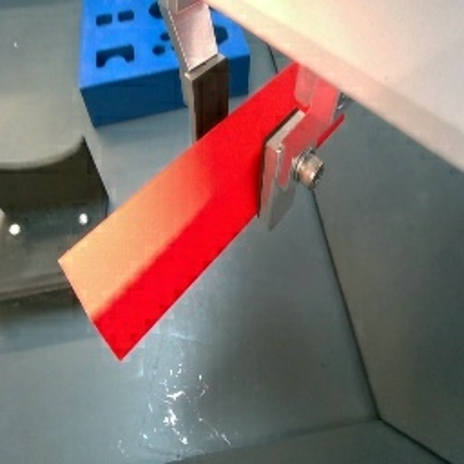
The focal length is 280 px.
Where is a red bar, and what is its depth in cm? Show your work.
Location: (131, 269)
Edges: (87, 313), (294, 105)
Size in pixels = sqrt((294 - 87)^2 + (313 - 105)^2) = 293 px
Physical size: about 11.5 cm
Depth = focal length * physical size / size in pixels = 280 * 11.5 / 293 = 11.0 cm
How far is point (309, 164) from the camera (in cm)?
11.6
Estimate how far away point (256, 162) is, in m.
0.129
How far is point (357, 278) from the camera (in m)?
0.277
